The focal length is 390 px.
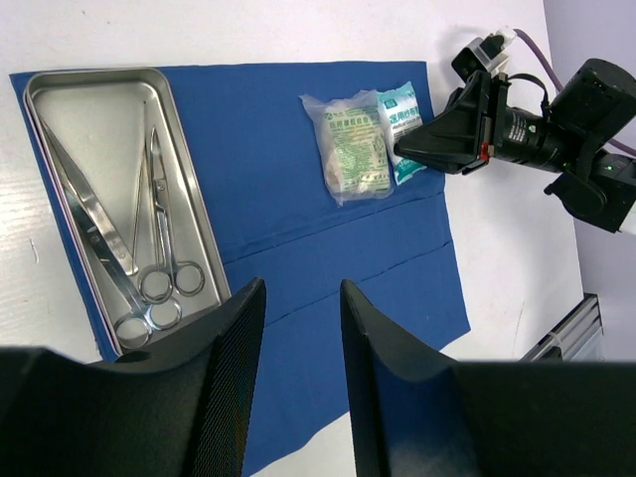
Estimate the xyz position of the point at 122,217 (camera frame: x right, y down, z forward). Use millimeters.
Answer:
(-145, -18, 289)

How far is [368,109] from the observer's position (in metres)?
0.404

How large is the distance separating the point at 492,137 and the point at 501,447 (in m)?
0.431

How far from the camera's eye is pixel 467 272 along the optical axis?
53.6 cm

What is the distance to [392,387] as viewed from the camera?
49 mm

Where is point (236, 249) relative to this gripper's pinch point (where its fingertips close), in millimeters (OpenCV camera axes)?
(-65, -10, 193)

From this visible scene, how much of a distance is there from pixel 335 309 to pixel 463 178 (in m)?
0.270

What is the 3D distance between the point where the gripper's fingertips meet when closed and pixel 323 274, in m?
0.247

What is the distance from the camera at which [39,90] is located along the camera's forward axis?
0.259 m

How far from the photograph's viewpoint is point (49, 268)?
0.266m

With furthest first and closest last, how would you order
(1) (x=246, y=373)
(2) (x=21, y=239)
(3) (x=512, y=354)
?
1. (3) (x=512, y=354)
2. (2) (x=21, y=239)
3. (1) (x=246, y=373)

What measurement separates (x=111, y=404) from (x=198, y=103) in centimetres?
31.5

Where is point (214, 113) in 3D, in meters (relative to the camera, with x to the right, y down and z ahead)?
(-0.087, -0.108, 0.330)

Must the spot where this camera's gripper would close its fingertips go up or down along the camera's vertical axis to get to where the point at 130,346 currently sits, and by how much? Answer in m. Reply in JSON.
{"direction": "down", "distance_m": 0.062}

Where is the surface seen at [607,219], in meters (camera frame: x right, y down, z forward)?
(0.309, -0.023, 0.408)

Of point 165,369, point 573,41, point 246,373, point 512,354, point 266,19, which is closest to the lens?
point 165,369

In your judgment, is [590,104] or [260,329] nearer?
[260,329]

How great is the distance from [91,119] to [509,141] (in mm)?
399

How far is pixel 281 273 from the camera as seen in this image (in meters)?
0.368

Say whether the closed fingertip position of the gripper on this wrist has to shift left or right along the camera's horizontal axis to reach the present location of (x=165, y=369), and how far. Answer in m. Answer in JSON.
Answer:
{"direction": "left", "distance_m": 0.019}

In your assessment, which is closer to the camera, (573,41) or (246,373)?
(246,373)

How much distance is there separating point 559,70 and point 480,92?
0.423 metres

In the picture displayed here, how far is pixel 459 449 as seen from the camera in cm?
3.6

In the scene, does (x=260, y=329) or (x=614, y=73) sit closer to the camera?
(x=260, y=329)

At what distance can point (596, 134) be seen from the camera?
1.297 ft

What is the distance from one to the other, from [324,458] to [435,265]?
25.9 centimetres

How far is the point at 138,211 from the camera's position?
294 mm
